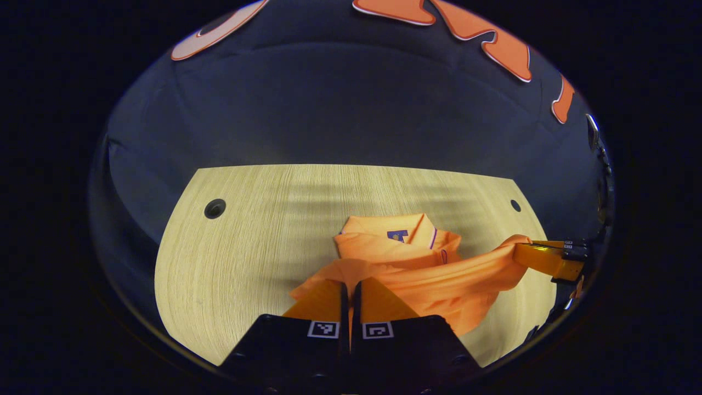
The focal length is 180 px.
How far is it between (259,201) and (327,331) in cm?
33.5

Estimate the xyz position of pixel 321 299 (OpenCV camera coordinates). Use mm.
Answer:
(-20, 76, 103)

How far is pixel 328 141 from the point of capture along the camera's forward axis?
36.4 cm

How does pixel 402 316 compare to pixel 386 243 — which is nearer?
pixel 402 316

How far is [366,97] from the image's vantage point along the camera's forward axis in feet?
0.896

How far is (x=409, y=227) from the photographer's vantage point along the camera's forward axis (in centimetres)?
31.5

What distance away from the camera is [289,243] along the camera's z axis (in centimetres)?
27.8

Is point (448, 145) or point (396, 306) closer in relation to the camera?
point (396, 306)

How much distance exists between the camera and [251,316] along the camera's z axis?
6.96 inches

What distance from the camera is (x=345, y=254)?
0.889ft

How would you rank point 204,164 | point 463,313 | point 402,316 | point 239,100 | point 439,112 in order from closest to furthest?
point 402,316 → point 463,313 → point 239,100 → point 439,112 → point 204,164

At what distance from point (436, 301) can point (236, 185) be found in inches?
18.71

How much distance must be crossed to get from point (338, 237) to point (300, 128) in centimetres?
25.8

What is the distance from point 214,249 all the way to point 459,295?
0.433 metres

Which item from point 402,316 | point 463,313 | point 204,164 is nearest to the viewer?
point 402,316

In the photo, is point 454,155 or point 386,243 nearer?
point 386,243

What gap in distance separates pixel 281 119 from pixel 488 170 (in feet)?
2.107

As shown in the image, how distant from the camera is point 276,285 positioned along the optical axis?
0.224 metres

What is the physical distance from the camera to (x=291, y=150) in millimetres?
374

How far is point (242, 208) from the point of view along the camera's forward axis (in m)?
0.316

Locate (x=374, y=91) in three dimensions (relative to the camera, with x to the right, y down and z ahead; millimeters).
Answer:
(43, -233, 260)

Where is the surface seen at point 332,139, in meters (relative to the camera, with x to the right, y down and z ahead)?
(-0.042, -0.157, 0.360)

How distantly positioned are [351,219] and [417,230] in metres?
0.126
